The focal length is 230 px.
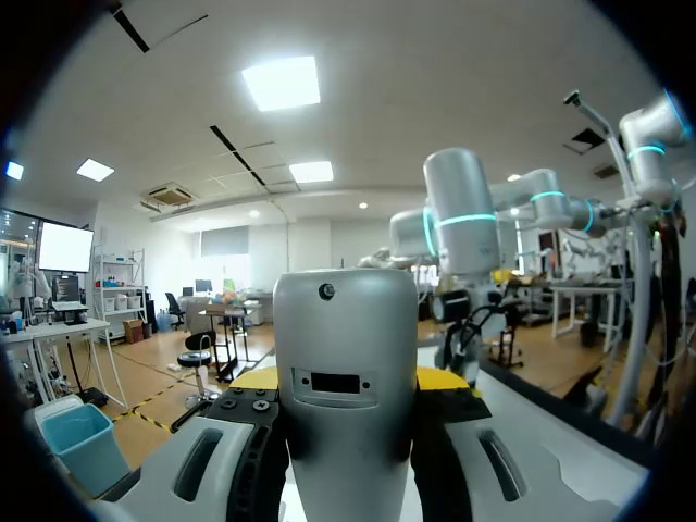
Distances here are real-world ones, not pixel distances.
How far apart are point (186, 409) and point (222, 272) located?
3989 mm

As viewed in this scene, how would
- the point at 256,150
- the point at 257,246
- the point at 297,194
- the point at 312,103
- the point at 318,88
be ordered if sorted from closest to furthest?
the point at 318,88, the point at 312,103, the point at 256,150, the point at 297,194, the point at 257,246

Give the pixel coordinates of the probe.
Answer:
[346,327]

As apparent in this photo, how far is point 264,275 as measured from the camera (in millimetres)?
4789

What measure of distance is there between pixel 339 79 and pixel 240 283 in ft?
14.695

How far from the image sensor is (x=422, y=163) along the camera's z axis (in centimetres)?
305.5

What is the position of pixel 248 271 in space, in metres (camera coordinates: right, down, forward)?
(-2.331, 0.048, 4.752)

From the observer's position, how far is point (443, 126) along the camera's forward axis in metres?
2.112

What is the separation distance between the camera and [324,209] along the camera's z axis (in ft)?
15.376

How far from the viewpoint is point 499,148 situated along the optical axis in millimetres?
2350

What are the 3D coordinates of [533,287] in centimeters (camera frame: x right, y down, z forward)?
(319.3, 32.8, 317.7)

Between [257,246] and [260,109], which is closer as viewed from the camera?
[260,109]

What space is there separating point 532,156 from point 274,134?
3.567 metres

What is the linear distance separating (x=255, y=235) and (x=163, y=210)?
2247mm

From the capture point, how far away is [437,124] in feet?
6.846

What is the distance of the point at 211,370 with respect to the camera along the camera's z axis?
2.087 metres

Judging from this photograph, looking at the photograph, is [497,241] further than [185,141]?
No

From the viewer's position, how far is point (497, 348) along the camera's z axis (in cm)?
226.8
